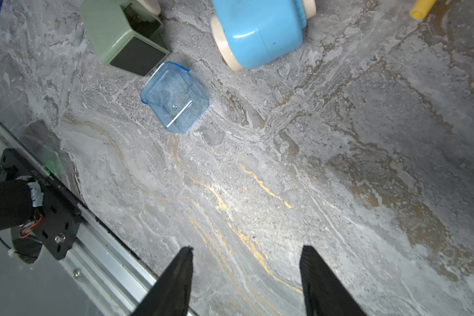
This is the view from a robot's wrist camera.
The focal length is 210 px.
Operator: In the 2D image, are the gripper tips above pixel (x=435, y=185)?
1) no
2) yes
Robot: 1)
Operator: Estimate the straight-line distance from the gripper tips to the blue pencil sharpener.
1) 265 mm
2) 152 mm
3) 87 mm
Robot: 2)
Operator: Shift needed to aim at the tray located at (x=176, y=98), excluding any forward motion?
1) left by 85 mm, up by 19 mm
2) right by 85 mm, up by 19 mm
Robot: 1)
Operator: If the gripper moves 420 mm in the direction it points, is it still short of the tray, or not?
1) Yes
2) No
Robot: 2)
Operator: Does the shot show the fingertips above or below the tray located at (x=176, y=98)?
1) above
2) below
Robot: 2)
